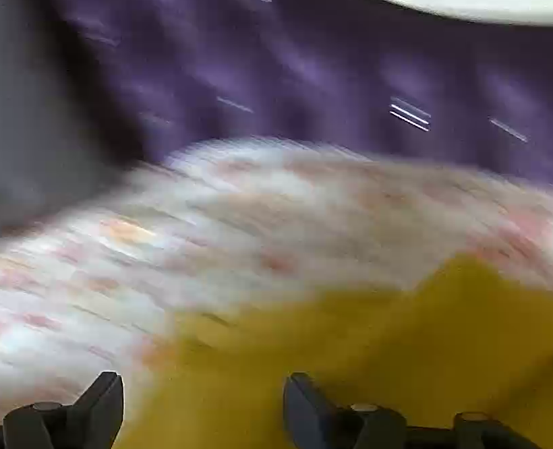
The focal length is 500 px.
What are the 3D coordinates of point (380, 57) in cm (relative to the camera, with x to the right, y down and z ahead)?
(8.8, -13.7, 39.1)

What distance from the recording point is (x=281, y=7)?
1.390ft

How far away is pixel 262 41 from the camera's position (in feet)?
1.449

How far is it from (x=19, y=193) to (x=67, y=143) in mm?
63

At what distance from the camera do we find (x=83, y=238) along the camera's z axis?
382mm

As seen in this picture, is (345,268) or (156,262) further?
(156,262)

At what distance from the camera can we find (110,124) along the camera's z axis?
0.522 meters

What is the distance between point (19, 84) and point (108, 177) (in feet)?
0.411

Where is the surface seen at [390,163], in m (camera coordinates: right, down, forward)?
(0.087, -0.047, 0.373)

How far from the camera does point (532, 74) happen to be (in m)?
0.308

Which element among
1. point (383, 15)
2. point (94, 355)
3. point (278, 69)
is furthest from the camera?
point (278, 69)

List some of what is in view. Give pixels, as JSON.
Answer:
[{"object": "yellow garment", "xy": [431, 338]}]

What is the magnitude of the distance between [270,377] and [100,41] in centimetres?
43.3

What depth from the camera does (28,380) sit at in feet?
0.828

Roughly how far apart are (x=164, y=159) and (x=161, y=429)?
0.389 meters

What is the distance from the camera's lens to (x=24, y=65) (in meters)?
0.408

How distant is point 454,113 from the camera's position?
364 mm

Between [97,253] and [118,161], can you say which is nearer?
[97,253]
